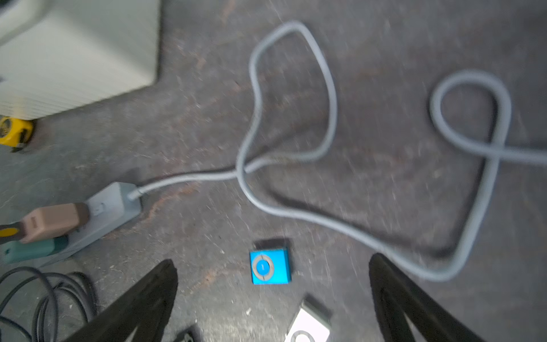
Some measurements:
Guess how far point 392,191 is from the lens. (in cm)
18 centimeters

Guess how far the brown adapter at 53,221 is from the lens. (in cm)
22 centimeters

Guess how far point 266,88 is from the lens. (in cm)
23 centimeters

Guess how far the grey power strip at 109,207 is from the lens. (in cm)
24 centimeters

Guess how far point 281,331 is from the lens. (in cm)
19 centimeters

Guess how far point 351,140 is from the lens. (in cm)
20 centimeters

